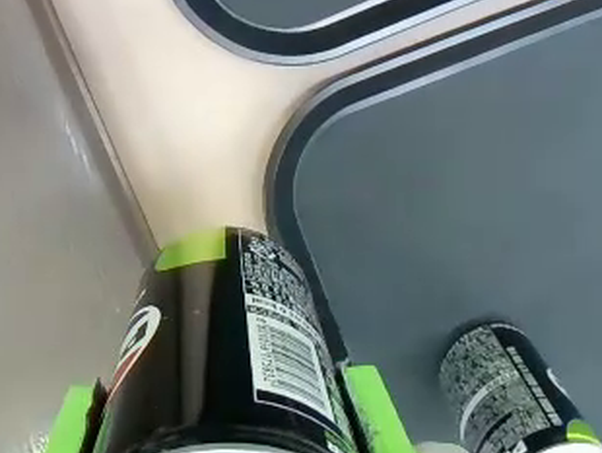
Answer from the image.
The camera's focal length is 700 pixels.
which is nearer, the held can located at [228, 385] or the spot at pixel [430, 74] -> The held can located at [228, 385].
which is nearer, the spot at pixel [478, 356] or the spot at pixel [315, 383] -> The spot at pixel [315, 383].
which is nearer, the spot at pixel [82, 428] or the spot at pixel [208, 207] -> The spot at pixel [82, 428].
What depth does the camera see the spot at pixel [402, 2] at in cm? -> 30.7 cm.
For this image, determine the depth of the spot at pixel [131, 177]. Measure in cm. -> 32.4 cm.
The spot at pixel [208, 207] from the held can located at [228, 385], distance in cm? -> 22.3 cm.
